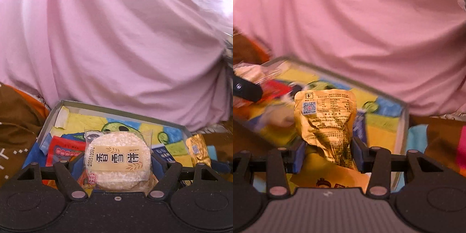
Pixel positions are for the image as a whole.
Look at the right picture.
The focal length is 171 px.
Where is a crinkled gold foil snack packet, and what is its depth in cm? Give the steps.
Position in the image: (327, 121)
Endpoints: (298, 126), (352, 129)
Size in the image = √((352 − 298)² + (129 − 126)²) = 54 px
Actual size ≈ 4.5 cm
Distance = focal length × actual size ÷ size in the image = 171 × 4.5 ÷ 54 = 14.2 cm
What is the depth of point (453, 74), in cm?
35.8
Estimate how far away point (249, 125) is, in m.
0.237
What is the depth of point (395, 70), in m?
0.387
